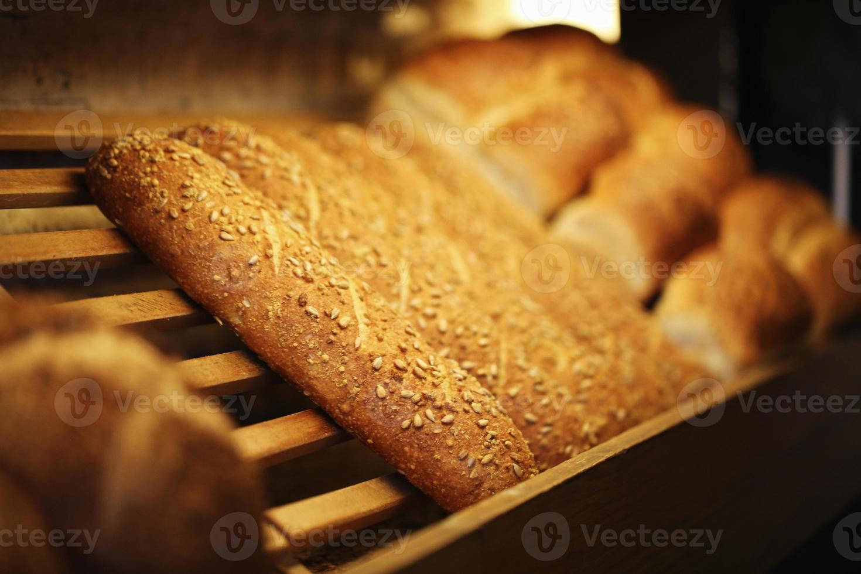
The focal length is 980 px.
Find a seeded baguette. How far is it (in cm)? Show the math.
Position in the image: (500, 353)
Opposite edges: (225, 122), (635, 422)
Size in the image = sqrt((635 - 225)^2 + (422 - 122)^2) = 508 px
Actual size ≈ 36.1 cm
Distance = focal length * actual size / size in the image = 980 * 36.1 / 508 = 69.6 cm
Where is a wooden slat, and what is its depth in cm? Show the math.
Position in the image: (340, 511)
Opposite edges: (267, 529), (414, 488)
Size in the image = sqrt((414 - 267)^2 + (529 - 488)^2) = 153 px
Actual size ≈ 8.2 cm
Distance = focal length * actual size / size in the image = 980 * 8.2 / 153 = 52.5 cm
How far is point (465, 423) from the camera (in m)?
0.57
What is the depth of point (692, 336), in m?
0.87
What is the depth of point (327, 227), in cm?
67.3
